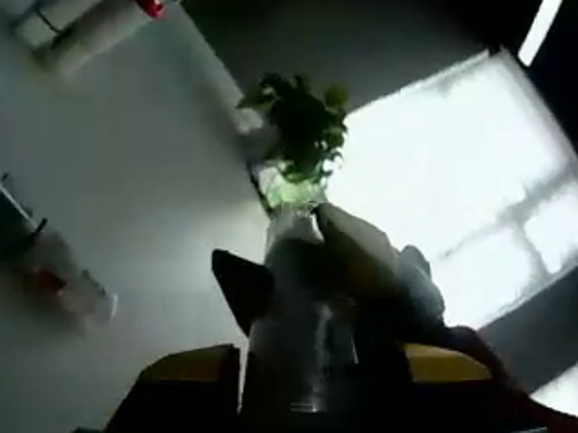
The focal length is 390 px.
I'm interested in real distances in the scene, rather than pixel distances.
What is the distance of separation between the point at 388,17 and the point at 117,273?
9.798ft

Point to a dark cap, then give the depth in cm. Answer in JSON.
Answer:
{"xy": [53, 265], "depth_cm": 21.5}

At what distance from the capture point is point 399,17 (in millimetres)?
2661

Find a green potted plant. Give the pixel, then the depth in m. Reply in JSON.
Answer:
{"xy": [297, 130], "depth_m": 1.178}

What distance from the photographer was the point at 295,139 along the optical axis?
117.8 centimetres

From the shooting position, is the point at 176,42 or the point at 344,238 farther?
the point at 176,42

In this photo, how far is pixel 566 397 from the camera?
6.874ft

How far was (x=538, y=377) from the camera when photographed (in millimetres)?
2169

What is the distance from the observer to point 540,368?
7.150ft

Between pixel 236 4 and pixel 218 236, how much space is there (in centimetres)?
281.7

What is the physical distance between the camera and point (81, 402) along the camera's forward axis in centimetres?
20.7

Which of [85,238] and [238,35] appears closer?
[85,238]

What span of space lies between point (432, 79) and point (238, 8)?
1.651m

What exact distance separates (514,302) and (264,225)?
7.064 feet

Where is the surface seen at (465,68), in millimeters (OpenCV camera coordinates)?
(1334, -1105, 2566)

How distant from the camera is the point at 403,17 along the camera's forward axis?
8.719 ft

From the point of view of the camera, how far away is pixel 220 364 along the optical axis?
0.102m

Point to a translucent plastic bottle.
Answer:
(295, 320)

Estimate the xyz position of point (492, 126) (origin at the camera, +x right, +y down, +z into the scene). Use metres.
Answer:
(1.485, -0.630, 2.496)
